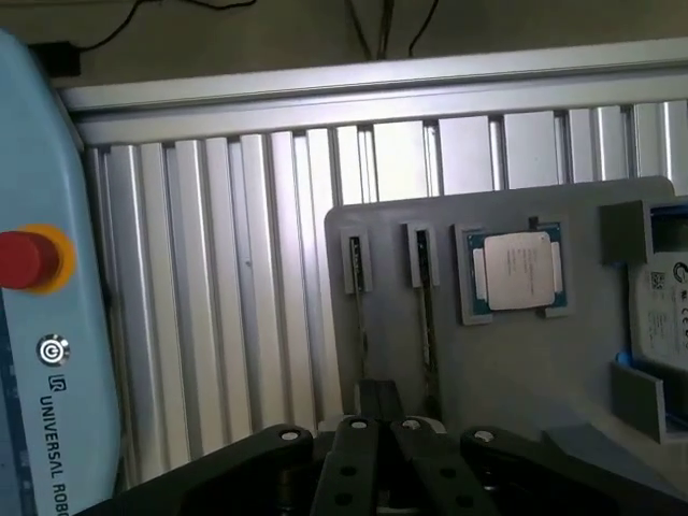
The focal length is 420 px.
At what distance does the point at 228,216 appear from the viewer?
0.848 ft

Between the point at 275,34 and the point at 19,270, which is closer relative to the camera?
the point at 19,270

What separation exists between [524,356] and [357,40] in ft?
3.45

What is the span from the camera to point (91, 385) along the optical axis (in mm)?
226

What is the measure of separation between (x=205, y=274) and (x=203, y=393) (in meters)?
0.07

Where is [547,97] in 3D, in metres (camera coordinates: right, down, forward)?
(0.123, -0.100, 0.253)

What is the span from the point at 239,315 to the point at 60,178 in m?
0.12

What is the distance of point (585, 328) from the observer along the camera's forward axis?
24.9 centimetres

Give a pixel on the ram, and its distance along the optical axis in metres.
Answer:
(427, 324), 0.233 metres

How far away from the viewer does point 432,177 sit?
0.26 m

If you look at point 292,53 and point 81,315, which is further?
point 292,53

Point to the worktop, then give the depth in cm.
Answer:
(216, 324), 26.1 cm

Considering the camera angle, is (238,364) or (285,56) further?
(285,56)

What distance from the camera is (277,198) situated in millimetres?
258

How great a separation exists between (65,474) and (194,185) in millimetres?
176

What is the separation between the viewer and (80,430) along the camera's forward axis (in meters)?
0.23

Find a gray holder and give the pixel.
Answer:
(495, 371)

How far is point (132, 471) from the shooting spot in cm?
26.3

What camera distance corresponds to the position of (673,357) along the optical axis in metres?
0.21

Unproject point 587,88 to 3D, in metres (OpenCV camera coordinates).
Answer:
(0.148, -0.105, 0.253)
